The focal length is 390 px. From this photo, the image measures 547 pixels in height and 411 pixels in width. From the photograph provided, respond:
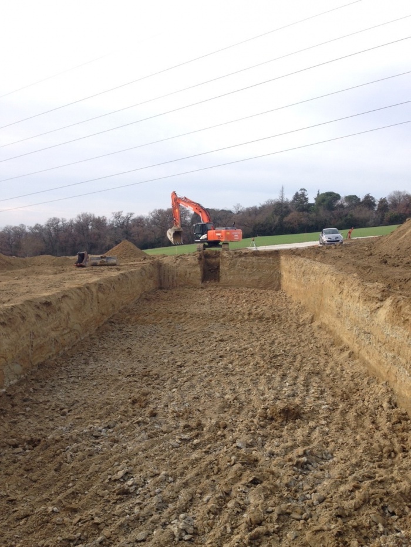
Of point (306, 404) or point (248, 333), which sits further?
point (248, 333)

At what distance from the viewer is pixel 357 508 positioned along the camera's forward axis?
146 inches

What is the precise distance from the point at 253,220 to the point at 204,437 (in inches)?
2055

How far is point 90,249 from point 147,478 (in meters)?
47.6

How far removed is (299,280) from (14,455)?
1062cm

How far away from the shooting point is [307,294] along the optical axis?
12203 mm

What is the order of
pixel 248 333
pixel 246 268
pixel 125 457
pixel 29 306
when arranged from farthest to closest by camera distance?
pixel 246 268, pixel 248 333, pixel 29 306, pixel 125 457

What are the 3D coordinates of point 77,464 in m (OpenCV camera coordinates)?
(-1.48, 2.22, 4.55)

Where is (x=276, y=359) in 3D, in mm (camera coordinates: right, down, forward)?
(1476, 1774, 8109)

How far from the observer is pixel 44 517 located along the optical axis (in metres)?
3.69

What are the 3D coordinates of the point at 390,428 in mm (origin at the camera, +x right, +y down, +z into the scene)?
(2429, 2047, 5156)

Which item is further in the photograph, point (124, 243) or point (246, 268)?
point (124, 243)

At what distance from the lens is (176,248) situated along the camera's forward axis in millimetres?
41188

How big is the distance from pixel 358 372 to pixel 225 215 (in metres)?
55.3

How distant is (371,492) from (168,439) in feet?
8.08

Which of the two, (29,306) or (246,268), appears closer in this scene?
(29,306)

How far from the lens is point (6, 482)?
4168 mm

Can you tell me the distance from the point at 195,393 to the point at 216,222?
54025 mm

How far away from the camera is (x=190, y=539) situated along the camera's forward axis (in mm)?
3414

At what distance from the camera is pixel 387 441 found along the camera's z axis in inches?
192

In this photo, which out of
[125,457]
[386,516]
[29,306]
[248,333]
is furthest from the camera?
[248,333]

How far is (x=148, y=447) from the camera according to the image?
493 centimetres

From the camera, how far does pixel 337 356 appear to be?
8.00 m
